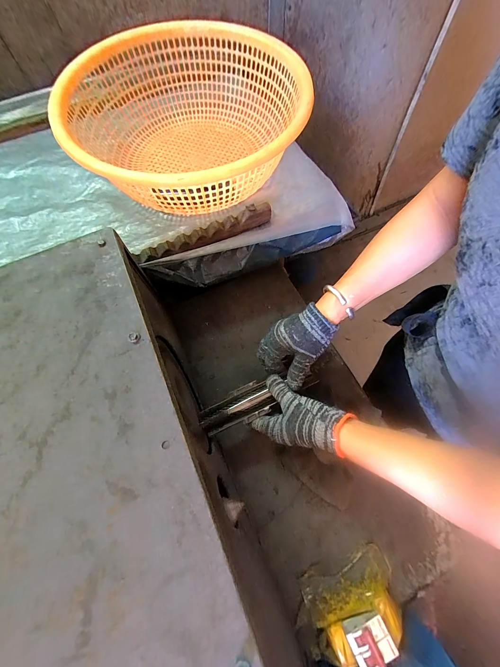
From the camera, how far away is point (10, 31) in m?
0.508

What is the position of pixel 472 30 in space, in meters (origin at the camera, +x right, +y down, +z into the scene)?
(0.801, -1.093, 0.953)

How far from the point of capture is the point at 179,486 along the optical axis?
8.76 inches

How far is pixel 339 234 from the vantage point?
1.696ft

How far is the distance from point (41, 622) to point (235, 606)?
0.451 ft

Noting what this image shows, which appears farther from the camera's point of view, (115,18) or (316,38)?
(316,38)

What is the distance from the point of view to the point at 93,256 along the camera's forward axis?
32.8cm

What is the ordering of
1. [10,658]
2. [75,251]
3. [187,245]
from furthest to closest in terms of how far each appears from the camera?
[187,245], [75,251], [10,658]

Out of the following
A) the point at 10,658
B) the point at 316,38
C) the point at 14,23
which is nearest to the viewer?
the point at 10,658

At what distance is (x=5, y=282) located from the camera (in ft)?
1.036

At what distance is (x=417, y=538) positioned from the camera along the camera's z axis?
1.236 ft

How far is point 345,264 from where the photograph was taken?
1.608m

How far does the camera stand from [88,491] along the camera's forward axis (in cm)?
22.1

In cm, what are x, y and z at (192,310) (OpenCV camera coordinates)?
(-11.9, -4.8, 55.3)

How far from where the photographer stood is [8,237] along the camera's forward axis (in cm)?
46.6

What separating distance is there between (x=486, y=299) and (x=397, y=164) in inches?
57.17

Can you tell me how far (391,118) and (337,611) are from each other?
1.494 m

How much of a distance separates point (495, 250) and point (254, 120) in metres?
0.549

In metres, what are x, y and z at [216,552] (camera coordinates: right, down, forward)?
(-0.026, 0.169, 0.205)

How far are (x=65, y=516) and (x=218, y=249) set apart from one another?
38.5cm

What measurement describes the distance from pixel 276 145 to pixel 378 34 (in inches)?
33.96

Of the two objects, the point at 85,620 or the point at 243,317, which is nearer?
the point at 85,620

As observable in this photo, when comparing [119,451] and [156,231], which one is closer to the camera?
[119,451]
